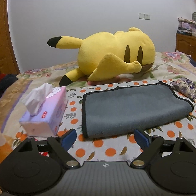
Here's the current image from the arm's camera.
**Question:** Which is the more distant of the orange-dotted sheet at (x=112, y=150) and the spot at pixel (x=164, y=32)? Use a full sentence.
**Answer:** Checking the orange-dotted sheet at (x=112, y=150) against the spot at pixel (x=164, y=32), the farther from the camera turns out to be the spot at pixel (x=164, y=32).

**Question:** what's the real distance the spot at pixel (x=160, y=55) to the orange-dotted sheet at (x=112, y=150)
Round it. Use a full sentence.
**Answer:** The distance of the spot at pixel (x=160, y=55) from the orange-dotted sheet at (x=112, y=150) is about 84 cm.

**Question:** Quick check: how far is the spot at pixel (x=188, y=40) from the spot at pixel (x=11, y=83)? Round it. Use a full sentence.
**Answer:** The 3D distance between the spot at pixel (x=188, y=40) and the spot at pixel (x=11, y=83) comes to 199 cm.

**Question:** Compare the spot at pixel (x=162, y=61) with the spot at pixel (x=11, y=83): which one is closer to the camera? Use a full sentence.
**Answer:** When the spot at pixel (x=162, y=61) and the spot at pixel (x=11, y=83) are compared by distance to the camera, the closer is the spot at pixel (x=11, y=83).

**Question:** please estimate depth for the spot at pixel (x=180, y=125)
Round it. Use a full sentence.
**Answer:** The depth of the spot at pixel (x=180, y=125) is 21 cm.

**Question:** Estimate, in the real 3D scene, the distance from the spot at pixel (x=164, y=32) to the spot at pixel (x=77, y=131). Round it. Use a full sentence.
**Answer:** The spot at pixel (x=164, y=32) and the spot at pixel (x=77, y=131) sit about 181 cm from each other.

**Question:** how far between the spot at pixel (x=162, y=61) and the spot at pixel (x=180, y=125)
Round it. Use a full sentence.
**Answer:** The direct distance between the spot at pixel (x=162, y=61) and the spot at pixel (x=180, y=125) works out to 60 cm.

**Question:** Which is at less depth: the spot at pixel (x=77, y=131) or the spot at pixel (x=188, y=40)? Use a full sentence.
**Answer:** In the depth comparison of the spot at pixel (x=77, y=131) and the spot at pixel (x=188, y=40), the closer one is the spot at pixel (x=77, y=131).

